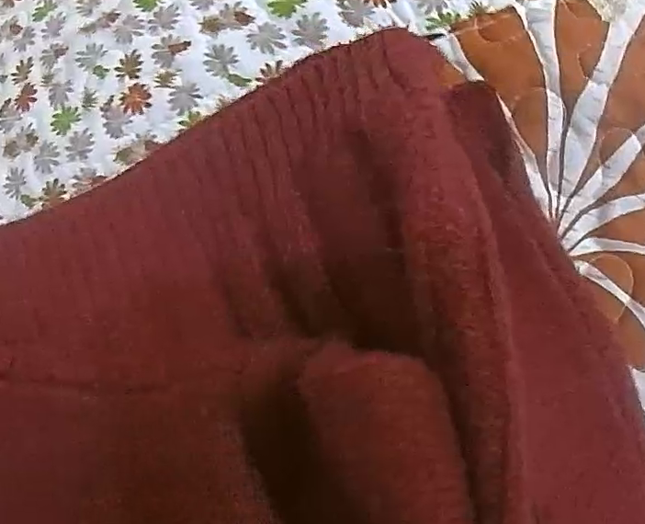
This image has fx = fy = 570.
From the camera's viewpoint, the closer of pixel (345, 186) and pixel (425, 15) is pixel (345, 186).
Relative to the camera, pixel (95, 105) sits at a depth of 0.21 m.
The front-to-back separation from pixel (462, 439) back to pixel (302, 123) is 0.07 m.
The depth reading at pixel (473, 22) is 0.19 m.
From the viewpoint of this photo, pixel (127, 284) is 0.18 m away.
